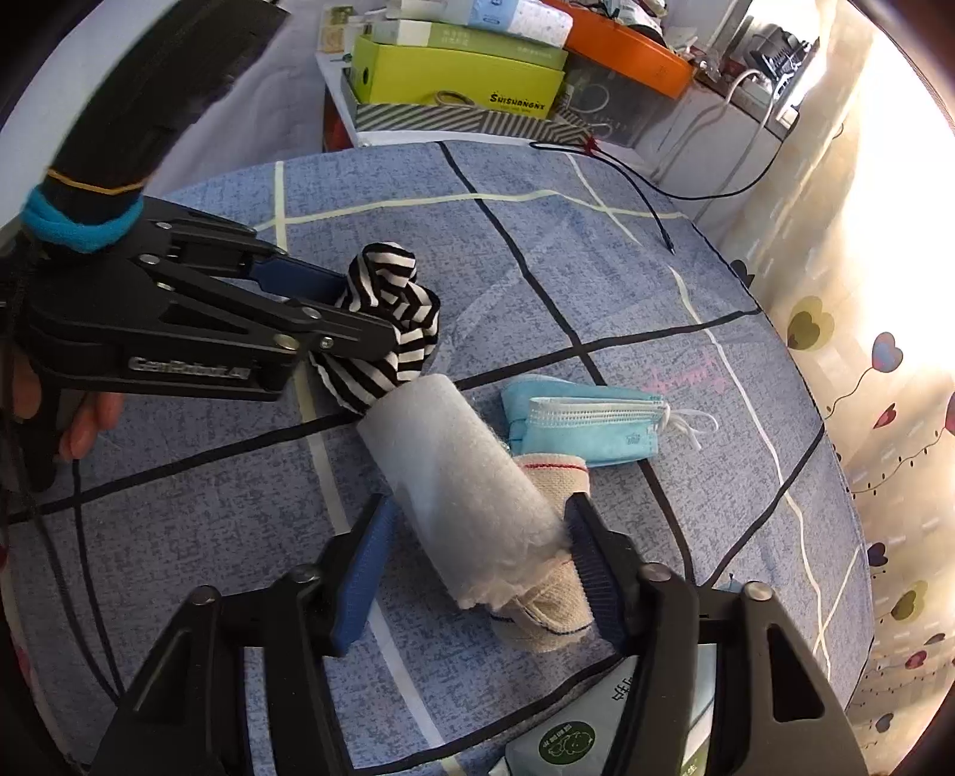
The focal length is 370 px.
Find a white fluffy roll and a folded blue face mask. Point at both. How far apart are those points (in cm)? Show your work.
White fluffy roll: at (454, 478), depth ~ 11.8 cm
Folded blue face mask: at (579, 424), depth ~ 15.6 cm
Gap across the image ~ 5.4 cm
Depth gap = 15.6 - 11.8 = 3.8 cm
Distance = sqrt(gap across the image**2 + depth gap**2) = sqrt(5.4**2 + 3.8**2) = 6.6 cm
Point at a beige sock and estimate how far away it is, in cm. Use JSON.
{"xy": [550, 615], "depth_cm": 11.4}
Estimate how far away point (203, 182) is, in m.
0.22
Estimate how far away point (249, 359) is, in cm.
8.5
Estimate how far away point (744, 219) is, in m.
0.32
